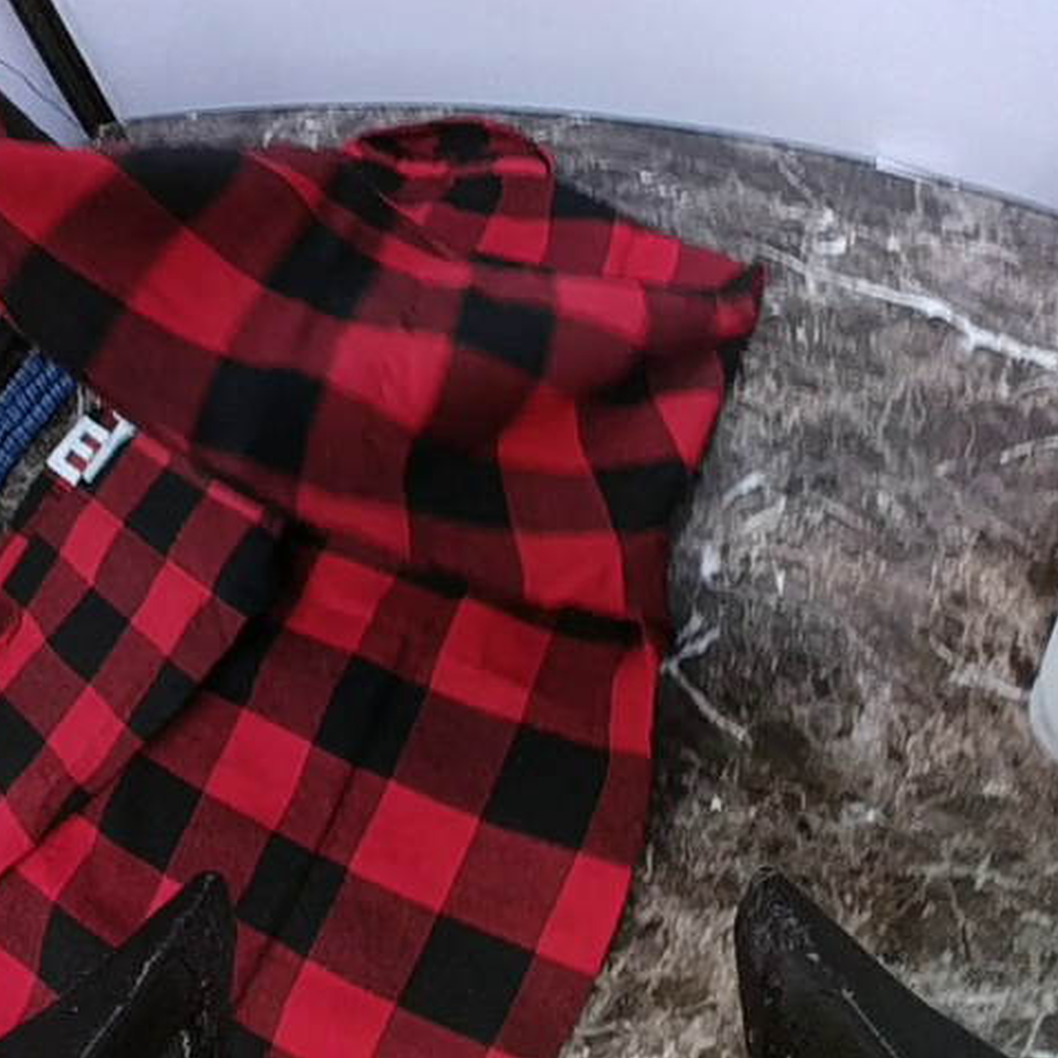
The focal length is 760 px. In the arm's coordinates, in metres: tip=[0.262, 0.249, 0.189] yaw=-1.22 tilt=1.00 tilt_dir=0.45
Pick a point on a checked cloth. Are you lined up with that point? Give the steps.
Checked cloth: pixel (322, 655)
Spot straight below the gripper: (569, 929)
Offset right in the image ≈ -0.100 m
Offset up in the image ≈ 0.112 m
Image right, in the arm's axes = (cos(yaw), sin(yaw)) = (cos(-1.22), sin(-1.22)) = (0.344, -0.939)
Image up, in the arm's axes = (-sin(yaw), cos(yaw)) = (0.939, 0.344)
Move = offset right × image right + offset up × image up = -0.100 × (0.344, -0.939) + 0.112 × (0.939, 0.344) = (0.071, 0.132) m
New position = tip + move = (0.262, 0.249) + (0.071, 0.132) = (0.333, 0.381) m
Distance to move = √(0.071² + 0.132²) = 0.150 m
Lined up (within 0.02 m)? 0.150 ≥ 0.02, so no
